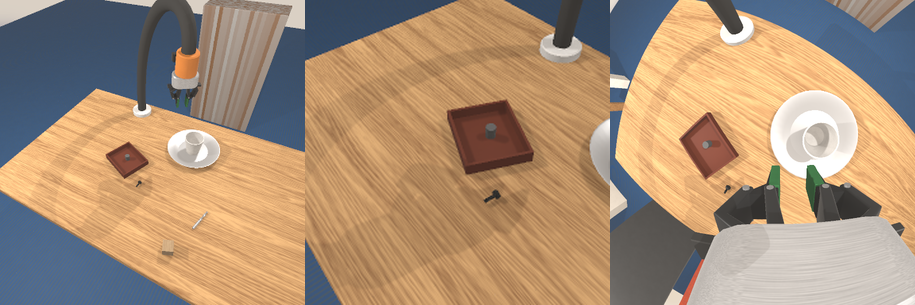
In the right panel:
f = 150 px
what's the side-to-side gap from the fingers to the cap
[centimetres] Left 19.5 cm.
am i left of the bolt No.
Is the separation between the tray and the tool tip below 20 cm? No.
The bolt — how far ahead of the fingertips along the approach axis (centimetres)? 22.7 cm.
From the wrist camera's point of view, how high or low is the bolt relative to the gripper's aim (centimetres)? Down 14.9 cm.
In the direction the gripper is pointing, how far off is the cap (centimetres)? 22.6 cm.
